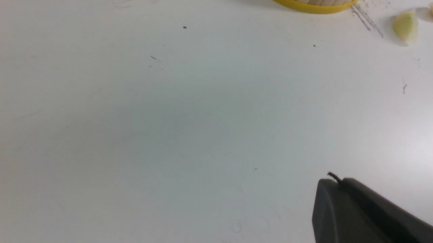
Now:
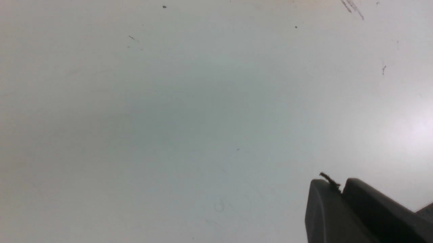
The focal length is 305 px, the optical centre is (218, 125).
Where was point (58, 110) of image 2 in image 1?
[81, 129]
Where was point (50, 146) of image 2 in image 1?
[74, 164]
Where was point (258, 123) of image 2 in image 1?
[276, 142]
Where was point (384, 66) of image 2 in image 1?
[404, 85]
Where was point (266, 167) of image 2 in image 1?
[283, 188]
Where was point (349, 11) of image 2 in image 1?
[369, 29]
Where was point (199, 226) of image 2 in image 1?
out of view
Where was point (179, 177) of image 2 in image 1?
[197, 196]
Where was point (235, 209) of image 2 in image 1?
[252, 230]
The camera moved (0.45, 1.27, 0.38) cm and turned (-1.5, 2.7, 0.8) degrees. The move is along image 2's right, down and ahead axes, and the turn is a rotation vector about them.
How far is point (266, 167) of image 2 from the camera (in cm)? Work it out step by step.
Match in image 1: (283, 188)
Lens distortion: small
With the camera's turn undone = (283, 188) rotated by (1.5, -2.7, -0.8) degrees = (269, 178)
Shift in y = 178 - 167 = 11 px
Pixels from centre = 178 - 125 = 53 px
Depth = (focal length · move down - pixels from centre · move ahead) / shift = (305 · 1.27 - 53 · 0.38) / 11 = (387.35 - 20.14) / 11 = 367.21 / 11 = 33.4 cm
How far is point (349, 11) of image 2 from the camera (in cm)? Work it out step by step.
Match in image 1: (369, 29)
Lens distortion: small
With the camera's turn undone = (369, 29) rotated by (1.5, -2.7, -0.8) degrees = (351, 20)
Shift in y = 20 - 11 = 9 px, too small to triangulate
Depth ≈ 45.8 cm
